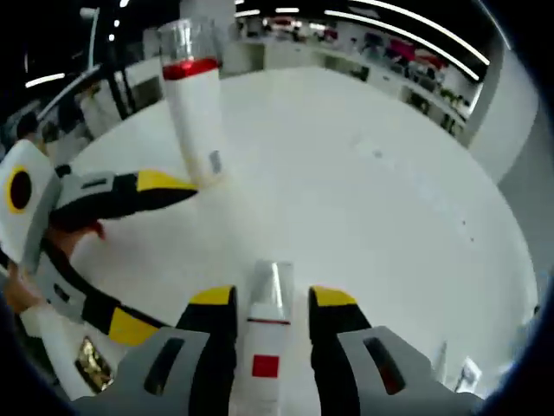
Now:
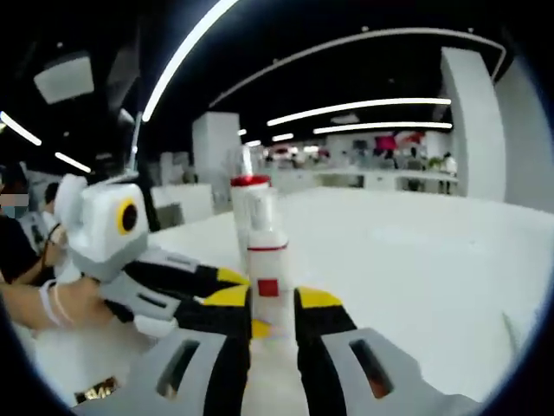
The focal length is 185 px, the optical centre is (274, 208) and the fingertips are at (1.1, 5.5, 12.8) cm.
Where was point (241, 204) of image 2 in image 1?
[176, 99]
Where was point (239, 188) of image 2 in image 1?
[173, 81]
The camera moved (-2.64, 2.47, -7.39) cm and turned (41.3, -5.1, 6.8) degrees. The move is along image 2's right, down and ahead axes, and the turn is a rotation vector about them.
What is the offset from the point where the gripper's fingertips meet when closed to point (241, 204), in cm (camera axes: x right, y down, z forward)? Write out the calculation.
Match in image 1: (176, 99)
Lens distortion: too large to triangulate
Estimated depth ≈ 21.5 cm
Right of the camera ≈ -4.0 cm
Down from the camera ≈ -0.5 cm
From the fingertips = (right, down, depth) - fingertips = (-4.0, -0.5, 21.5) - (1.1, 5.5, 12.8) = (-5.1, -6.0, 8.7) cm
Between the fingers? no
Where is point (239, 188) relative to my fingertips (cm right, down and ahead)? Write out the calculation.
Match in image 1: (173, 81)
Lens distortion: too large to triangulate
Estimated depth ≈ 21.2 cm
Right of the camera ≈ -4.2 cm
Down from the camera ≈ -2.3 cm
From the fingertips = (right, down, depth) - fingertips = (-4.2, -2.3, 21.2) - (1.1, 5.5, 12.8) = (-5.3, -7.8, 8.4) cm
Between the fingers? no
